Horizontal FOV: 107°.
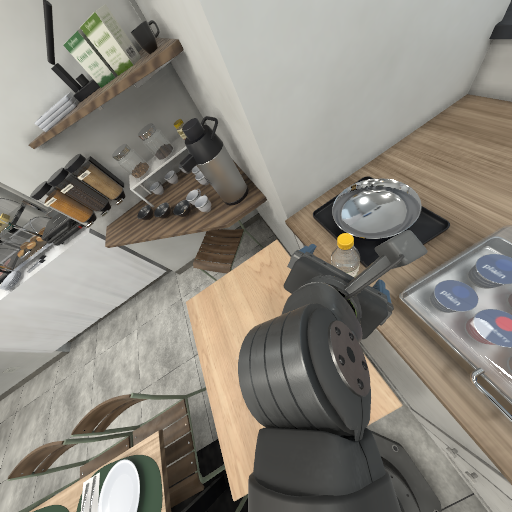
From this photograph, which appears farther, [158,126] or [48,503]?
[158,126]

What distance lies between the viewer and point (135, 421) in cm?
154.2

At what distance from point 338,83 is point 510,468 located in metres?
0.83

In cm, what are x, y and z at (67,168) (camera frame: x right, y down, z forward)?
(-98.3, -45.6, 97.0)

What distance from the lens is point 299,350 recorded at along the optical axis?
0.330ft

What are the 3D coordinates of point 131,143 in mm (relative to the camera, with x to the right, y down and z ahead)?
(-762, -689, 1138)

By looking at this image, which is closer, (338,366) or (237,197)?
(338,366)

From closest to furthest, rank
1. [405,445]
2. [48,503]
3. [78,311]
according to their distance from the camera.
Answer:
[48,503] → [405,445] → [78,311]

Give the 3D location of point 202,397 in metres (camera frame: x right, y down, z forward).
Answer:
(-0.410, 1.084, 1.423)

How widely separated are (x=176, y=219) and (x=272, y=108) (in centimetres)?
83.7

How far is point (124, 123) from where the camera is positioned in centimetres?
106.3

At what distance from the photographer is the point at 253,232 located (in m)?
1.98

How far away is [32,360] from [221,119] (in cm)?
323.7

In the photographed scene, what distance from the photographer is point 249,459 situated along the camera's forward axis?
1.529 ft

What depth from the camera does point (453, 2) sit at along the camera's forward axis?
0.45 meters

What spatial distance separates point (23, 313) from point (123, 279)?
799 mm

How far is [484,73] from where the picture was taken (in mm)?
619

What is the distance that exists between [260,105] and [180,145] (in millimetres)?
911

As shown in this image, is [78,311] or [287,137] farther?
[78,311]

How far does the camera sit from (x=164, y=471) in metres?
0.65

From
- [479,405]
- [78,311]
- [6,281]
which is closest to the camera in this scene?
[479,405]

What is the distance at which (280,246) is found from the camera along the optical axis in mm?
716

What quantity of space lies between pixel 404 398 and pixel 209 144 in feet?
4.87
